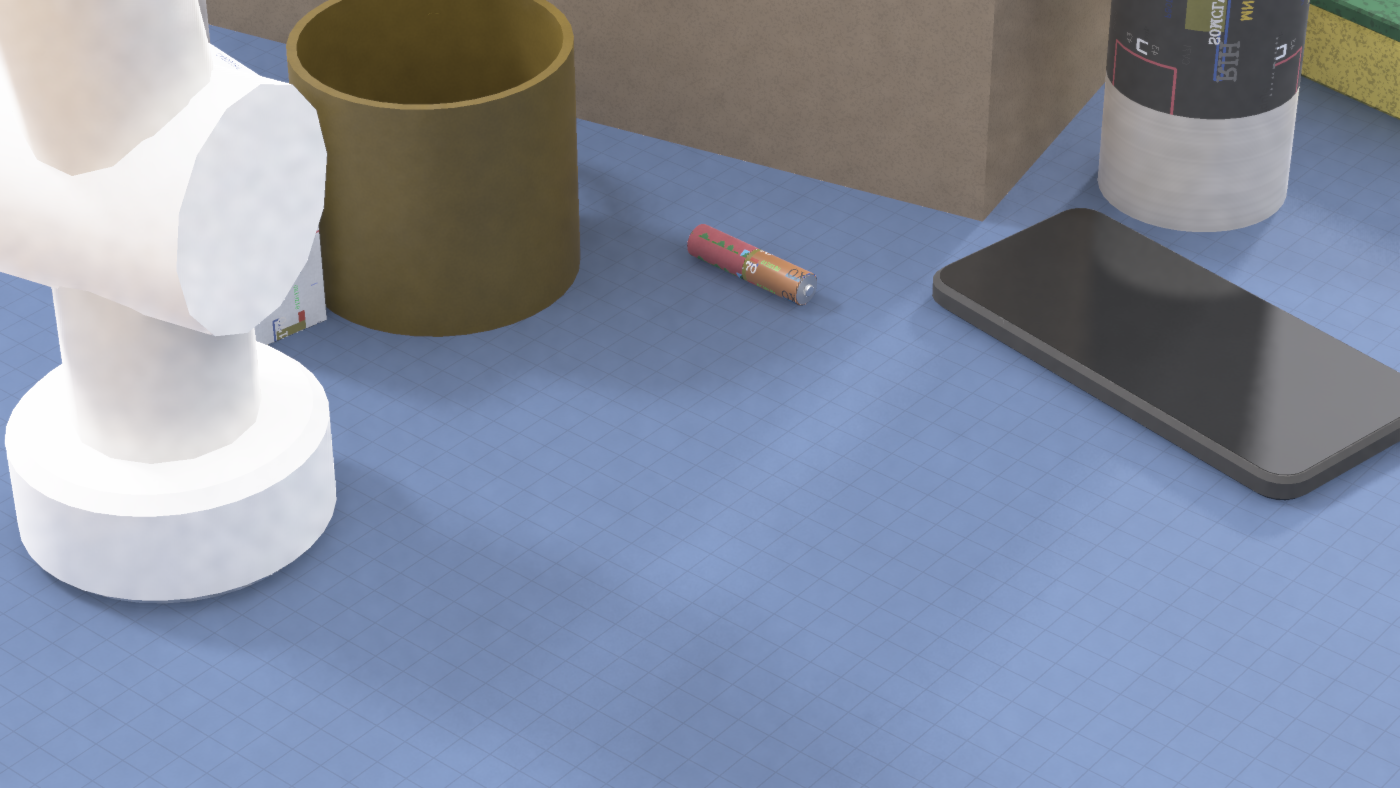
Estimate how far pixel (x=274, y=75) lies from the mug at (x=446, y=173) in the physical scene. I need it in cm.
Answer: 18.8cm
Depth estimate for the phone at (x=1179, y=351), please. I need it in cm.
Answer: 88.3cm
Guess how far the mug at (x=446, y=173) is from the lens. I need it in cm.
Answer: 87.6cm
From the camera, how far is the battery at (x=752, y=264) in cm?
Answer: 92.3cm
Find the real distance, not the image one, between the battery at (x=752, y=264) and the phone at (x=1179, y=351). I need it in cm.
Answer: 13.2cm
